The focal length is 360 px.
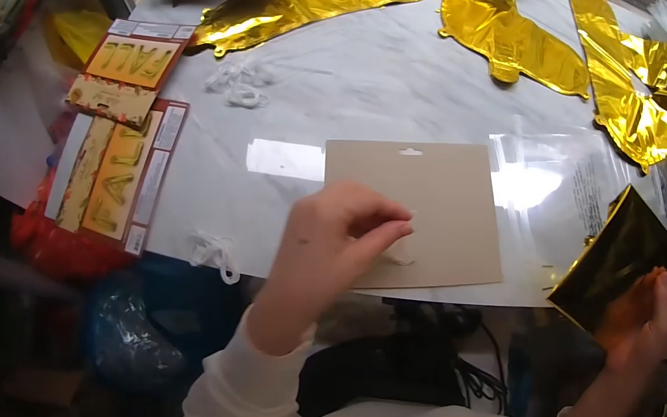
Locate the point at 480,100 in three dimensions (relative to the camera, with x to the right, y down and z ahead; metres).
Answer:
(0.186, -0.138, 0.421)

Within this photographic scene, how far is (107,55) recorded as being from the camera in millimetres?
456

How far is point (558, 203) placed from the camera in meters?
0.380

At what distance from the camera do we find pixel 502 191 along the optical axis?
1.278 feet

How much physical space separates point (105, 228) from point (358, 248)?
32.5 cm

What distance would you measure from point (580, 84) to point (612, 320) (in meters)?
0.352

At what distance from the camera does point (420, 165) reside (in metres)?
0.401

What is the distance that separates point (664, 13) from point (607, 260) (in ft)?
1.885

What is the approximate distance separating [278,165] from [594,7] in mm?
641

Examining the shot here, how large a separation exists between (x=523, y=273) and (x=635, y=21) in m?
0.595

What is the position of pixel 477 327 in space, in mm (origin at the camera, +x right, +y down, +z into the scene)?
(209, 184, 495)

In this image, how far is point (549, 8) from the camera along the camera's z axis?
0.474 meters

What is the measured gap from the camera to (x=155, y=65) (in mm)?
433

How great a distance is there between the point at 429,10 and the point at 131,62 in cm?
45.5

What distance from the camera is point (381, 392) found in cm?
43.5

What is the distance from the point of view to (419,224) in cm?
38.1

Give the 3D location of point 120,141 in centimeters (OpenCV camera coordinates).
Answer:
(-28.7, -8.0, 41.6)

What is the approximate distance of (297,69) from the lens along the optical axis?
1.454 ft
